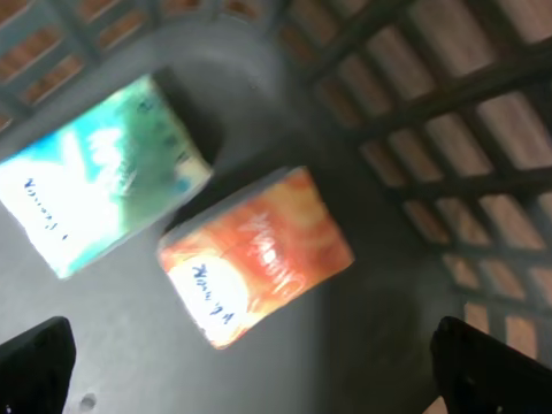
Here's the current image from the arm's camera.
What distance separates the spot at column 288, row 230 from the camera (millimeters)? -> Roughly 162 millimeters.
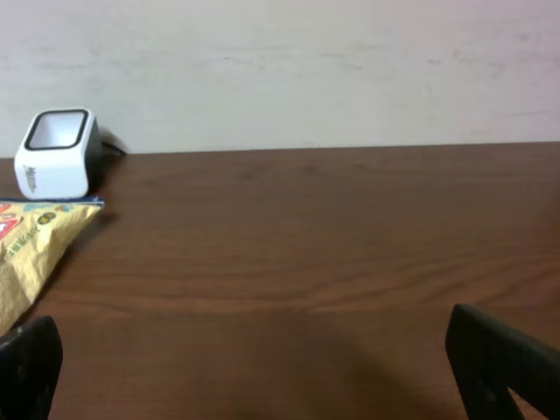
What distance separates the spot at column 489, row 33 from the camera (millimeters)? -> Roughly 554 millimeters.
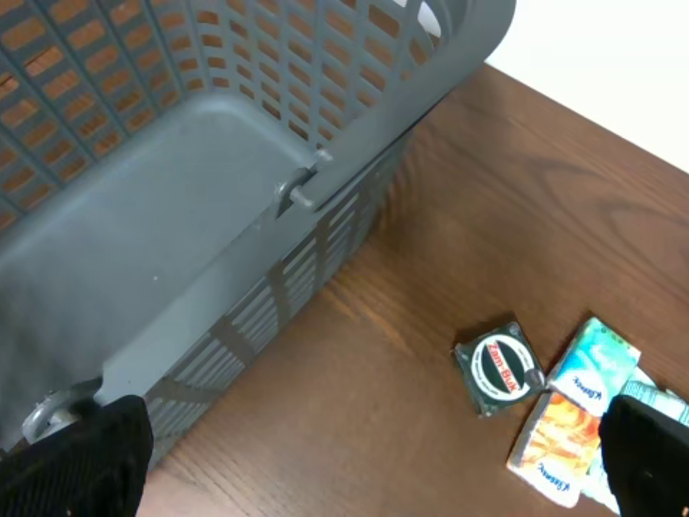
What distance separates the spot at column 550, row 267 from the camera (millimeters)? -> Roughly 452 millimeters.
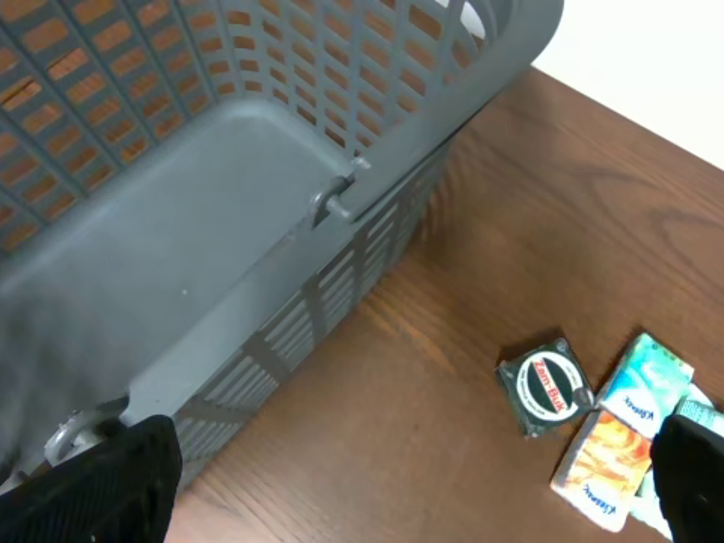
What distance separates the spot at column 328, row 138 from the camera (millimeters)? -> Roughly 463 millimeters.
